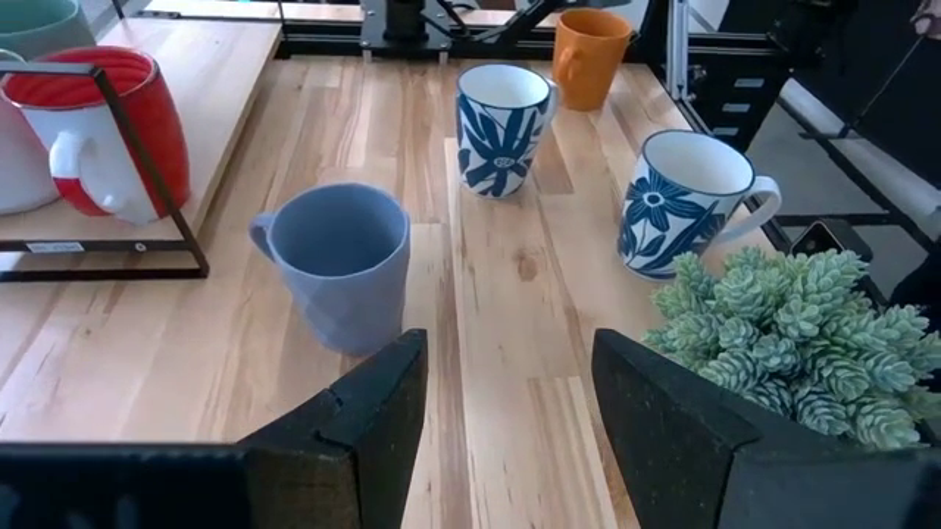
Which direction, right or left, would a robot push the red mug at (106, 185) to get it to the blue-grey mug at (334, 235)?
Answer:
right
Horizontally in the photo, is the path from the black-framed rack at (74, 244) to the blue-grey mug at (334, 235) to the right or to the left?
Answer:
right
